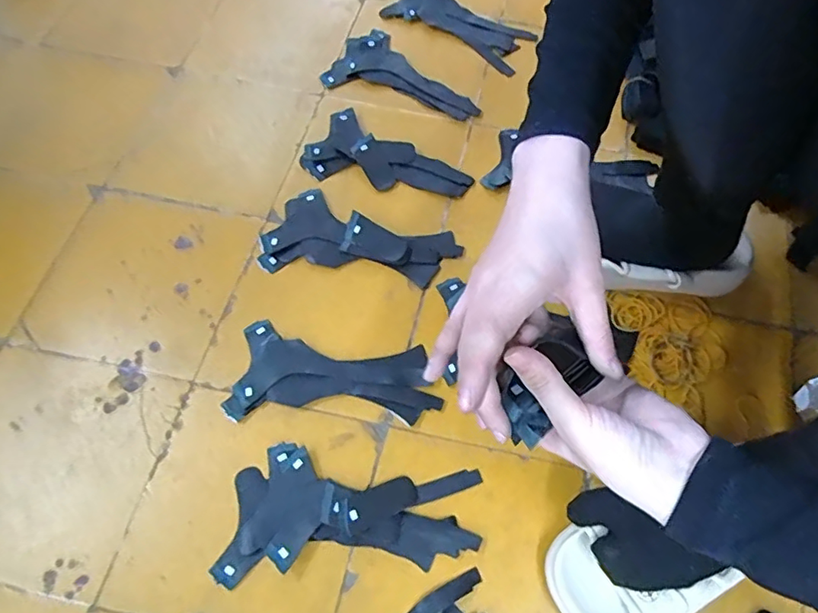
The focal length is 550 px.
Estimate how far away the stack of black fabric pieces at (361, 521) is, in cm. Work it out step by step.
Endpoints: (209, 568), (481, 542)
Actual size ≈ 24.8 cm
Size in pixels = √((481 - 209)² + (568 - 542)²) = 273 px
Distance from the camera = focal length × actual size / size in pixels = 550 × 24.8 / 273 = 50.0 cm
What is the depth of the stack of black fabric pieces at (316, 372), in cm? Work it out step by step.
Endpoints: (222, 403), (442, 407)
Actual size ≈ 22.1 cm
Size in pixels = √((442 - 222)² + (407 - 403)²) = 220 px
Distance from the camera = focal length × actual size / size in pixels = 550 × 22.1 / 220 = 55.2 cm
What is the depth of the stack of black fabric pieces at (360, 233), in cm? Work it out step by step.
Endpoints: (263, 234), (462, 255)
Actual size ≈ 22.5 cm
Size in pixels = √((462 - 263)² + (255 - 234)²) = 200 px
Distance from the camera = focal length × actual size / size in pixels = 550 × 22.5 / 200 = 61.9 cm
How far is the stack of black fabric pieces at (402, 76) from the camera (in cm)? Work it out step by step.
Endpoints: (321, 74), (480, 113)
Actual size ≈ 21.9 cm
Size in pixels = √((480 - 321)² + (113 - 74)²) = 164 px
Distance from the camera = focal length × actual size / size in pixels = 550 × 21.9 / 164 = 73.4 cm
